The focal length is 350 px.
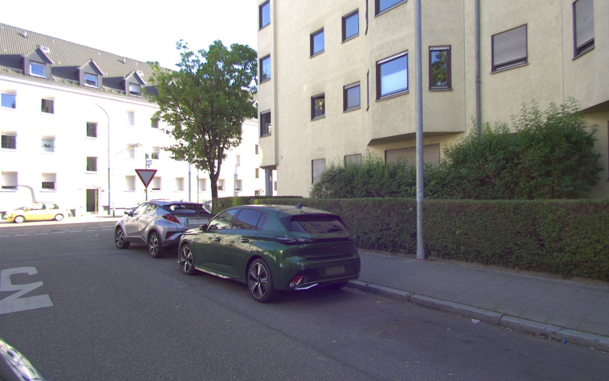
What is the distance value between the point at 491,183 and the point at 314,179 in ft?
26.5

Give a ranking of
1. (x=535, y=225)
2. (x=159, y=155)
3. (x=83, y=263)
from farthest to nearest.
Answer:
(x=159, y=155)
(x=83, y=263)
(x=535, y=225)

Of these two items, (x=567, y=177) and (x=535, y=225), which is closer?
(x=535, y=225)

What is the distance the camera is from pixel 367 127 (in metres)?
12.9

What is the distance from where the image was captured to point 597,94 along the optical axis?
24.4ft

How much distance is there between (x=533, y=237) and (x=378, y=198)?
4.33m

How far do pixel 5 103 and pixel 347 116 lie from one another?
32685 millimetres

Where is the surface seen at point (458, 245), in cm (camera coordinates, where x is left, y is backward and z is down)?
(-317, -722, 110)

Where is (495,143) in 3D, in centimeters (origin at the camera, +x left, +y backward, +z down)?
(-423, -778, -100)

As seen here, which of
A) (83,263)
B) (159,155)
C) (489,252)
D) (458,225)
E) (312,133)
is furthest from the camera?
(159,155)

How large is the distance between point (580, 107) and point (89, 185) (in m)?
33.9

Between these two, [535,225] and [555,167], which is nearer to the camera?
[535,225]

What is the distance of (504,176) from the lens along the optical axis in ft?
25.8

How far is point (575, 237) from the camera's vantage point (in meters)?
5.71

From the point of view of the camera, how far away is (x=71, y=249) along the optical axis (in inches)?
429

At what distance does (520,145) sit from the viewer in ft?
24.1

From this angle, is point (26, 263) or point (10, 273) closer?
point (10, 273)

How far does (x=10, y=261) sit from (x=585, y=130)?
44.6 ft

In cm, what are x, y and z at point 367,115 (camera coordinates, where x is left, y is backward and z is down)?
(-226, -1249, -260)

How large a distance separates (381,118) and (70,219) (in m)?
28.8

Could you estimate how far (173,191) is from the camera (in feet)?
119

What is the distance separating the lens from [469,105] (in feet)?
33.3

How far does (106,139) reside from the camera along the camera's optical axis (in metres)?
31.6
